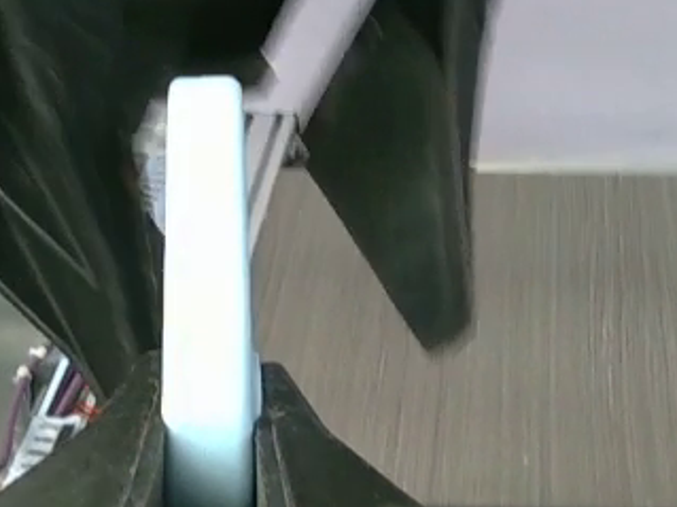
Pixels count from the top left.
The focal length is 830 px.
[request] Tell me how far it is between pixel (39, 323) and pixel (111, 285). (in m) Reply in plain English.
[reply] It comes to 0.028 meters.
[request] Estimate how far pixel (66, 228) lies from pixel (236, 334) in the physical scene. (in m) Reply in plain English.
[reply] Roughly 0.060 meters in a straight line.
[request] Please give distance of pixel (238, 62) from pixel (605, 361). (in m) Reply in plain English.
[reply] They're about 0.438 meters apart.
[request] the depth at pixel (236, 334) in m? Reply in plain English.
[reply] 0.109 meters.
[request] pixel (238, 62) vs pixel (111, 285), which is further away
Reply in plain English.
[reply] Pixel (238, 62) is deeper.
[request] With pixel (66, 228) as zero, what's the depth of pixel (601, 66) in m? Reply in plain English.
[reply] By about 0.563 meters.
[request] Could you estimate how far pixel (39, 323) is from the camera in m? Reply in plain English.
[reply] The camera is 0.166 meters from pixel (39, 323).
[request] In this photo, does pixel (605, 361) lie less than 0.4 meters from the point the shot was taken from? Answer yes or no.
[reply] no
